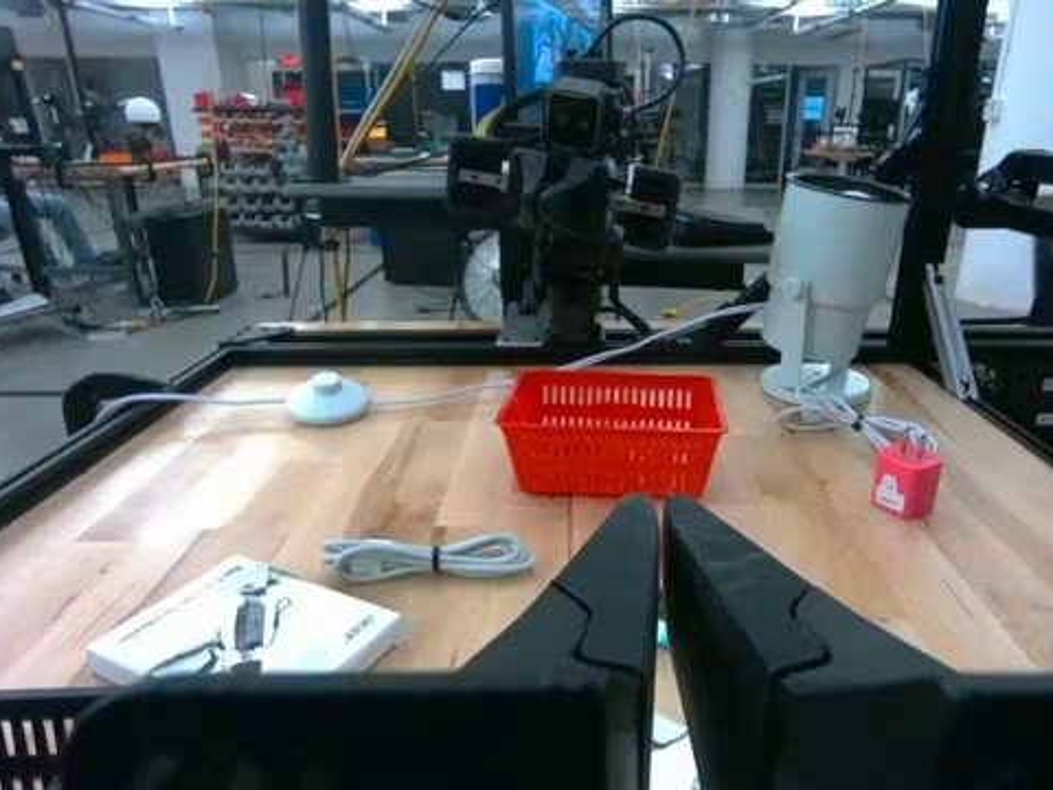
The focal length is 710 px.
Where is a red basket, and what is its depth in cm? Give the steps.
Position in the image: (615, 435)
Edges: (503, 433), (722, 433)
Size in the image = 722 - 503 = 219 px
Actual size: about 15.2 cm
Depth = focal length * actual size / size in the image = 710 * 15.2 / 219 = 49.3 cm
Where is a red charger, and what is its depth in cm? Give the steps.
Position in the image: (907, 464)
Edges: (901, 516), (912, 444)
Size in the image = sqrt((912 - 901)^2 + (516 - 444)^2) = 73 px
Actual size: about 5.0 cm
Depth = focal length * actual size / size in the image = 710 * 5.0 / 73 = 48.6 cm
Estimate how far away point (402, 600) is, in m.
0.406
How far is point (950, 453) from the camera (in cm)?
57.7
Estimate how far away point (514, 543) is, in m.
0.440
